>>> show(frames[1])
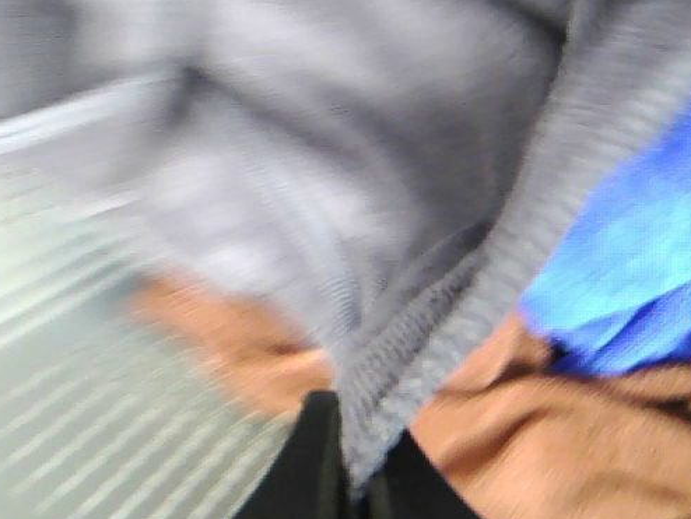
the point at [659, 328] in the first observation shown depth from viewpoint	23.8 centimeters
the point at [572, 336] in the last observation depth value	25.4 centimeters
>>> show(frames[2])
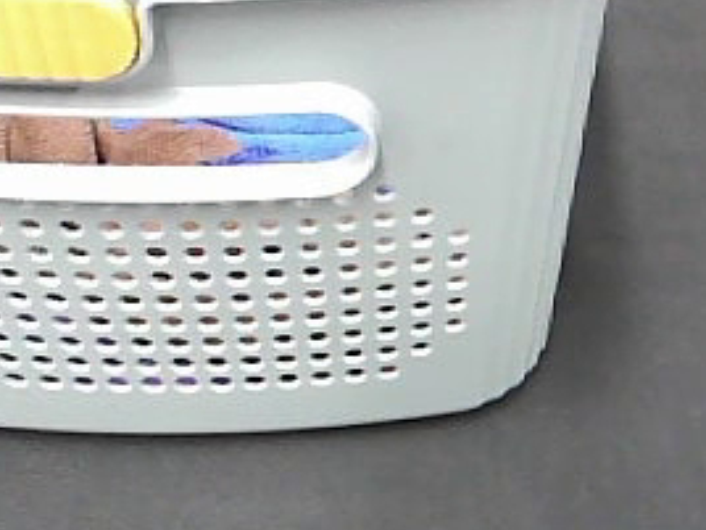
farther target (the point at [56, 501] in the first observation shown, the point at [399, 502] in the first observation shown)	The point at [56, 501] in the first observation shown
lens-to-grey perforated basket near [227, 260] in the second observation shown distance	36.8 centimeters
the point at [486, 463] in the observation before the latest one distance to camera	26.8 centimeters
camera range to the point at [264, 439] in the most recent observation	44.1 centimeters
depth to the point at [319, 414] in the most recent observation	43.2 centimeters
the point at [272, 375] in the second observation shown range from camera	41.3 centimeters
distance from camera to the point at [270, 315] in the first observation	29.4 centimeters
